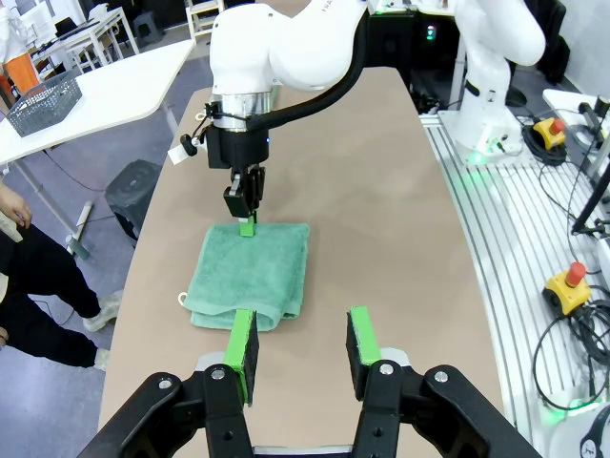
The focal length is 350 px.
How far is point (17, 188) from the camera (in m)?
2.366
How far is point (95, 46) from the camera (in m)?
2.294
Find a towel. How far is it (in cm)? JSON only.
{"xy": [250, 272], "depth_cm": 52.6}
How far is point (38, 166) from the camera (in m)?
2.461
